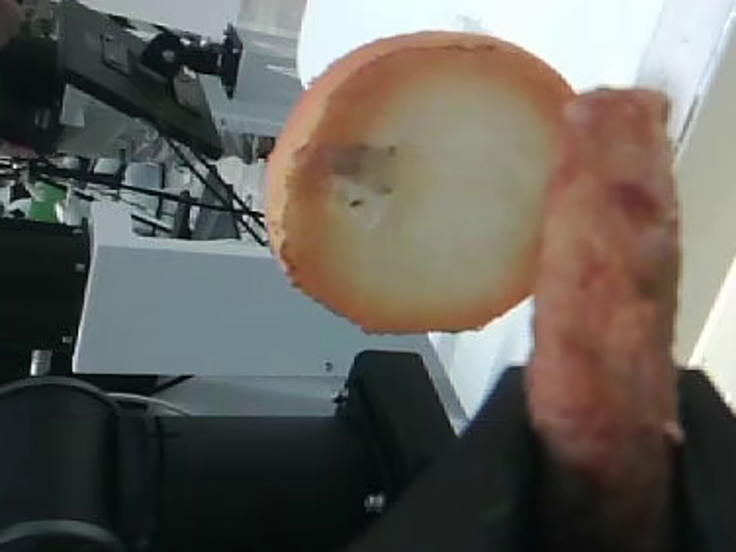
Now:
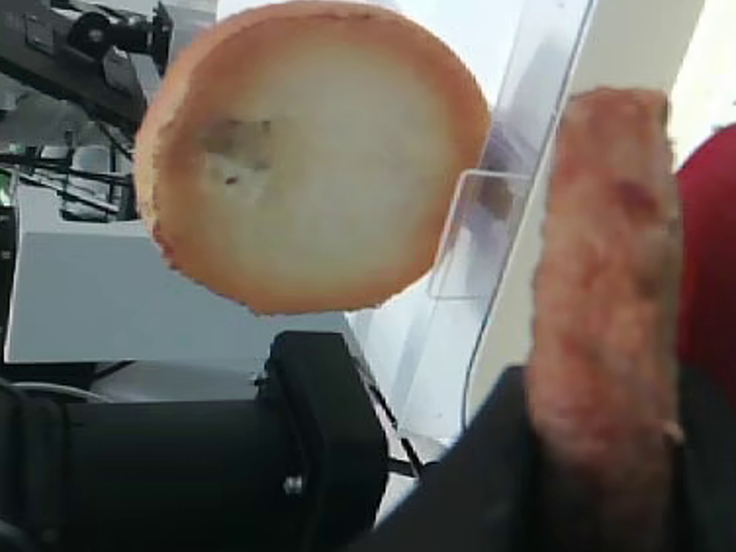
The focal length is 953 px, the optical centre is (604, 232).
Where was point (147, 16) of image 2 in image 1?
[217, 38]
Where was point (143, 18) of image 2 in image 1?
[213, 40]
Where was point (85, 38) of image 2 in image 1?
[158, 58]
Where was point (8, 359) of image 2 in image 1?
[77, 369]
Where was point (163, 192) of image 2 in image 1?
[293, 212]
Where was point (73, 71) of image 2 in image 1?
[146, 90]
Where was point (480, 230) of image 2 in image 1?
hidden
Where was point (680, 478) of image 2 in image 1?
on the gripper
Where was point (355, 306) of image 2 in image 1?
[459, 327]
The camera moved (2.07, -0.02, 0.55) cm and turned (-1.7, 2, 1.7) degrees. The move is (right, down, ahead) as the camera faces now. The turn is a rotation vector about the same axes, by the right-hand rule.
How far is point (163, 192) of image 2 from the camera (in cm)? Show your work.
Match in image 1: (293, 212)
Lens distortion: small
Corrected for the turn = (293, 212) rotated by (1.7, -2, -1.7) degrees = (255, 193)
Disparity in x = 255 - 163 = 92 px
Pixels from centre = 255 - 604 = -349 px
Depth = (focal length * move right - pixels from centre * move ahead) / disparity = (953 * 2.07 - (-349) * 0.55) / 92 = (1972.71 - (-191.95)) / 92 = 2164.66 / 92 = 23.5 cm
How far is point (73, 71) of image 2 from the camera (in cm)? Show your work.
Match in image 1: (146, 90)
Lens distortion: small
Corrected for the turn = (146, 90) rotated by (1.7, -2, -1.7) degrees = (97, 73)
Disparity in x = 97 - 73 = 24 px
Pixels from centre = 97 - 604 = -507 px
Depth = (focal length * move right - pixels from centre * move ahead) / disparity = (953 * 2.07 - (-507) * 0.55) / 24 = (1972.71 - (-278.85)) / 24 = 2251.56 / 24 = 93.8 cm
